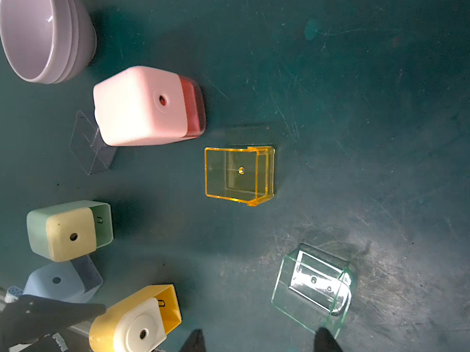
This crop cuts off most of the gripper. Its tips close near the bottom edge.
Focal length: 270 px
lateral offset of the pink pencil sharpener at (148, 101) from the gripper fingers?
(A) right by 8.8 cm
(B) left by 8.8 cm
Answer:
B
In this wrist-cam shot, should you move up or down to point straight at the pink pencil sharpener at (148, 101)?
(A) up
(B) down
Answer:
A
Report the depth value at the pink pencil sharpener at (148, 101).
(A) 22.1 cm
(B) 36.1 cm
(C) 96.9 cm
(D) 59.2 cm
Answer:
A
